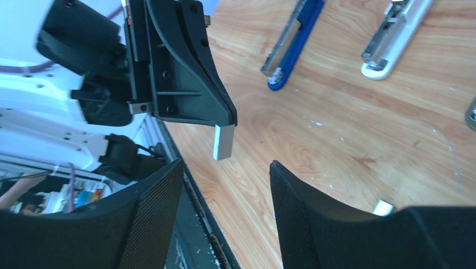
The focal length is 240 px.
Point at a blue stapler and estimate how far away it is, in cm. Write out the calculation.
Location: (283, 57)
Opposite edges: (280, 36), (303, 48)
Apparent span = sqrt((303 - 280)^2 + (48 - 36)^2) = 26 px
Real span ≈ 3.9 cm
Depth = focal length * real span / apparent span = 240 * 3.9 / 26 = 36.0 cm
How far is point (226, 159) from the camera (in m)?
0.415
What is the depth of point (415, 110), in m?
0.227
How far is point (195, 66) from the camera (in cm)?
18.2
